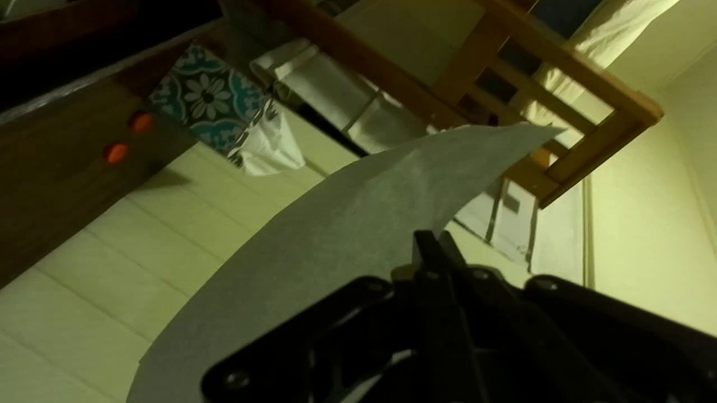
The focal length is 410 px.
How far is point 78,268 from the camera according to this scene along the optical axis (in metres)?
0.59

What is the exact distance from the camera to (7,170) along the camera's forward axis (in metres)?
0.41

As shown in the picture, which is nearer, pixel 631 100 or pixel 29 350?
pixel 29 350

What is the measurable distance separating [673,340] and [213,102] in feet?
1.82

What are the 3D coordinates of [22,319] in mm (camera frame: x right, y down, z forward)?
(-436, 150, 530)

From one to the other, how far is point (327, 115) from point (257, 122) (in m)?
0.40

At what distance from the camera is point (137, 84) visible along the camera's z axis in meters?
0.51

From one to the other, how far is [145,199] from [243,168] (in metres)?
0.20

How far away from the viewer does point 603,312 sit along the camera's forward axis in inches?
4.19

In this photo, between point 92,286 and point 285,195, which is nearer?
point 92,286

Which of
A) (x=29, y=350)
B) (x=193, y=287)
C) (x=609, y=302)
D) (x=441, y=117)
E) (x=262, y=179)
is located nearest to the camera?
(x=609, y=302)

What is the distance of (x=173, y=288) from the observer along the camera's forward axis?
24.88 inches

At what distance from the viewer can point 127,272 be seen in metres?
0.61

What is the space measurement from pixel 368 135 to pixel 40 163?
67.8 cm

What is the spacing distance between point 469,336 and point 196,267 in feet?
2.12

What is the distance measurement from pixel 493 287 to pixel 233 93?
0.51 meters

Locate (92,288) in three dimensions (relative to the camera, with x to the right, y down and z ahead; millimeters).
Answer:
(-380, 121, 583)

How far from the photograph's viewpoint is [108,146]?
537mm

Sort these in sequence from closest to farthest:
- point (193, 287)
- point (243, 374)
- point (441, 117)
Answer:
1. point (243, 374)
2. point (193, 287)
3. point (441, 117)

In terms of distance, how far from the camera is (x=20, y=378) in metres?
0.50

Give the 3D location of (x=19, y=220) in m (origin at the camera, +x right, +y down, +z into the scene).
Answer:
(-0.396, 0.020, 0.477)

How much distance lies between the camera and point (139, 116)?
553 mm

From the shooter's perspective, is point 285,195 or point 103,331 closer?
point 103,331
